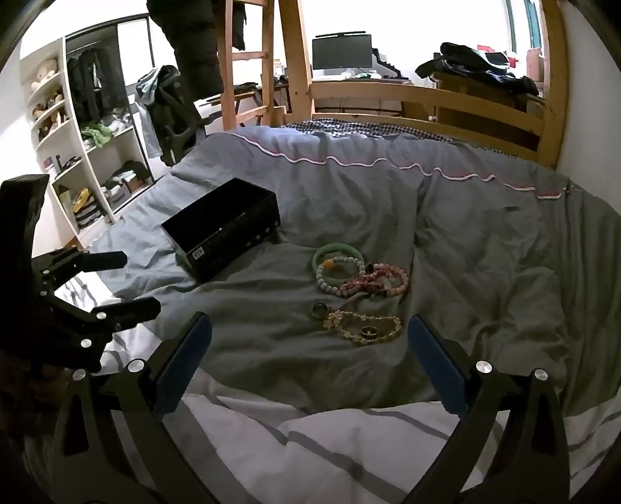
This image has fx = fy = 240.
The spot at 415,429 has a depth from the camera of twelve centimetres.
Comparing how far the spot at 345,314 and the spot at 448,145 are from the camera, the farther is the spot at 448,145.
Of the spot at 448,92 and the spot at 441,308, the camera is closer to the spot at 441,308.
